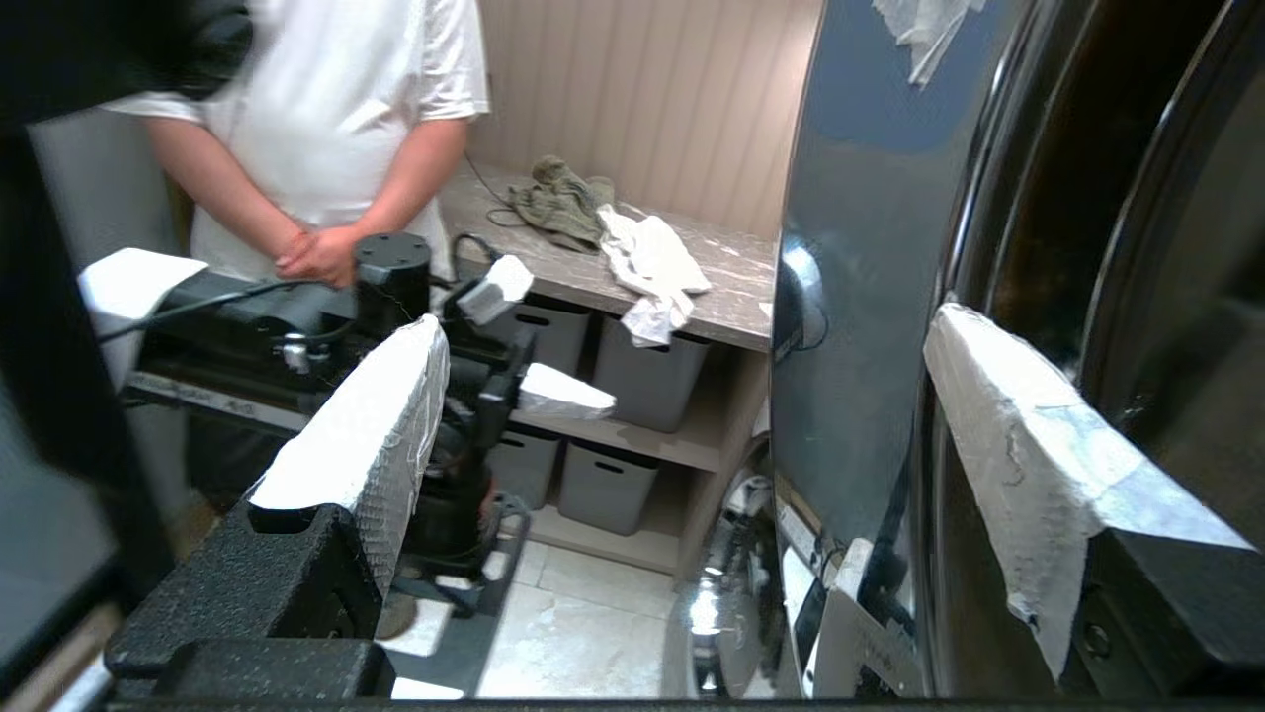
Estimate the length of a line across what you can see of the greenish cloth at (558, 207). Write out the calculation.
True size: about 15.5 cm
Edge pixels: (546, 236), (574, 173)
Size in pixels = sqrt((574 - 546)^2 + (236 - 173)^2) = 69 px
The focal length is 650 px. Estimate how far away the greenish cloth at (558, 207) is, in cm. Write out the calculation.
Distance from the camera = focal length * true size / size in pixels = 650 * 15.5 / 69 = 146.0 cm
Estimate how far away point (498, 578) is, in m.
0.60
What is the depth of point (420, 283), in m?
0.47
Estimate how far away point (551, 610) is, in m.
1.61
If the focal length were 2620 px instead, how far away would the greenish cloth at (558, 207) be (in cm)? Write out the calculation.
Distance from the camera = focal length * true size / size in pixels = 2620 * 15.5 / 69 = 588.6 cm
